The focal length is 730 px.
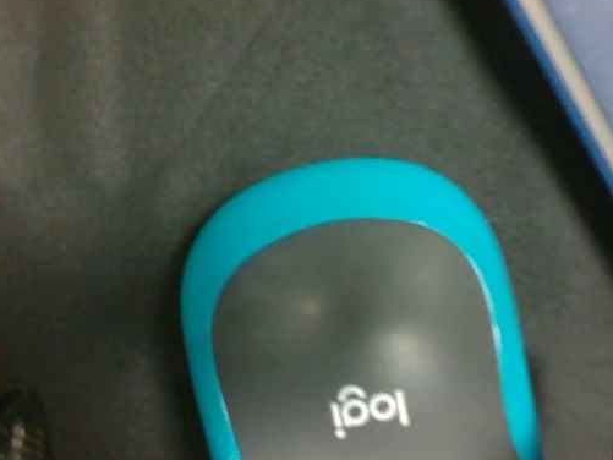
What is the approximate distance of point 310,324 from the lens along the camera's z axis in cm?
11.0

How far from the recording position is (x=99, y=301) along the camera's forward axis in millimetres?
136

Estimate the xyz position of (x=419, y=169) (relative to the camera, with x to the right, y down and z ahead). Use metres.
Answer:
(0.018, -0.010, 0.121)

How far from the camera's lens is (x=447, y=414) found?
4.36 inches

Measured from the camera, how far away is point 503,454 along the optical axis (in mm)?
114

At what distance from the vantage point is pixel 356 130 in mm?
132

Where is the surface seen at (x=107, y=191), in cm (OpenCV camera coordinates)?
(-3.5, -0.7, 13.1)

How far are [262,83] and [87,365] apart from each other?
61 mm

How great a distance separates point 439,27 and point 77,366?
90 millimetres

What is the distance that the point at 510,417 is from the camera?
115mm

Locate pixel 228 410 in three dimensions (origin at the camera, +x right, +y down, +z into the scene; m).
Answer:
(-0.012, 0.027, 0.111)

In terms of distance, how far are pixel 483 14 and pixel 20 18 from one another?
0.078 meters

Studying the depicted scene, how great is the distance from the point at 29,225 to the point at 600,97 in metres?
0.100

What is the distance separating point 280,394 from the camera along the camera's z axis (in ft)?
0.361

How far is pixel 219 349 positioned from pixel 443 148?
54mm

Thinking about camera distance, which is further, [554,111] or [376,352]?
[554,111]

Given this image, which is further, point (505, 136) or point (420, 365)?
point (505, 136)

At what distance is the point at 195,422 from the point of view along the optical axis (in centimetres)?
14.2

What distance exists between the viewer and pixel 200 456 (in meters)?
0.143

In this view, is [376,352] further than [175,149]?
No
